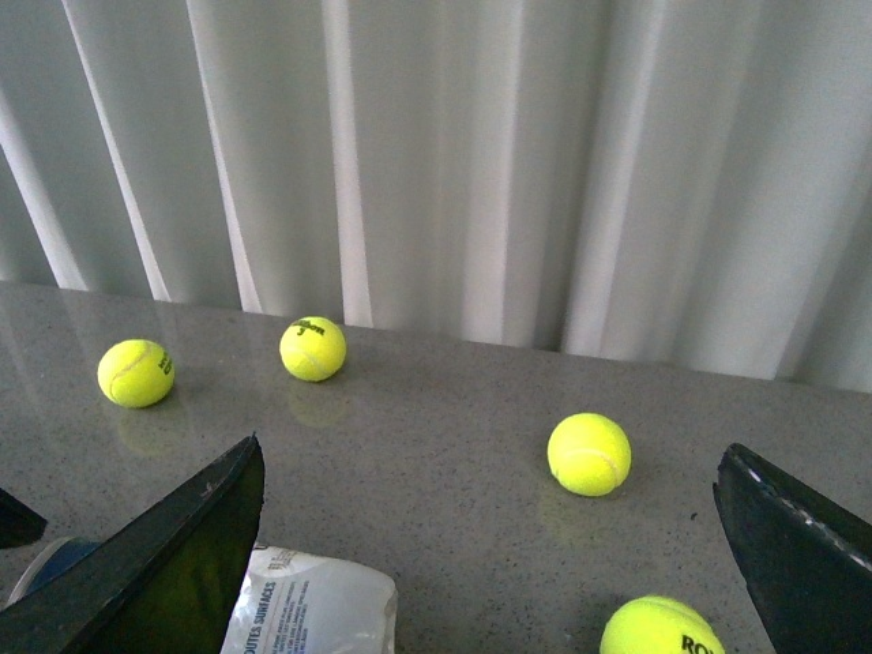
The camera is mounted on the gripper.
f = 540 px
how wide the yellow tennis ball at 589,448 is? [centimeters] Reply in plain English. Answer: The yellow tennis ball at 589,448 measures 6.5 centimeters across.
